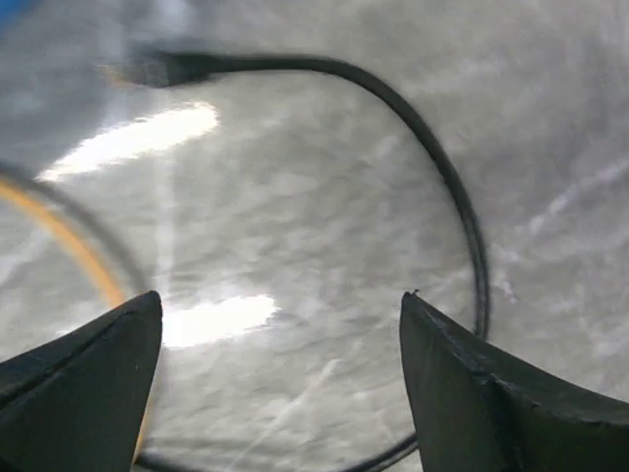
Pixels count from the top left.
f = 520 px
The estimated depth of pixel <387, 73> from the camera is 21.1 cm.
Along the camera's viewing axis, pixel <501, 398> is 7.9 cm out.
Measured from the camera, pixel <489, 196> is 22.1 cm away.
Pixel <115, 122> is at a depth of 21.9 cm.
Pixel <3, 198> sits 22.9 cm from the camera.
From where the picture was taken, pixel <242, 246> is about 23.0 cm away.
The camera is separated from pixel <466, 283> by 23.0 cm.
